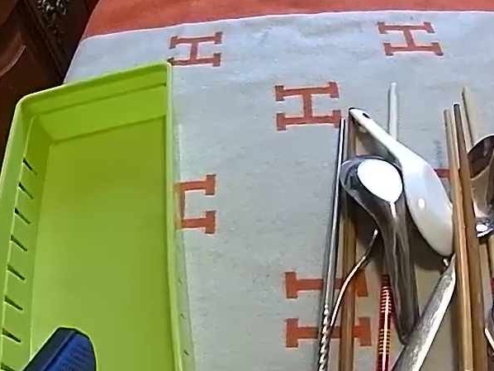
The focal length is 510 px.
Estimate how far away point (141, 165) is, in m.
0.338
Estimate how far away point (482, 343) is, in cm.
24.4
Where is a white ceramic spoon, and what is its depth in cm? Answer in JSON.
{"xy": [422, 187], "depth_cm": 28.4}
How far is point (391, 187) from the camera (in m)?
0.286
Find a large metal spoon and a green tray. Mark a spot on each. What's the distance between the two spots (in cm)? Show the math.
Large metal spoon: at (372, 180), depth ≈ 29.4 cm
Green tray: at (87, 236), depth ≈ 30.9 cm
Offset across the image ≈ 18.3 cm
Depth offset = 30.9 - 29.4 = 1.5 cm
Distance = √(offset across the image² + depth offset²) = √(18.3² + 1.5²) = 18.4 cm
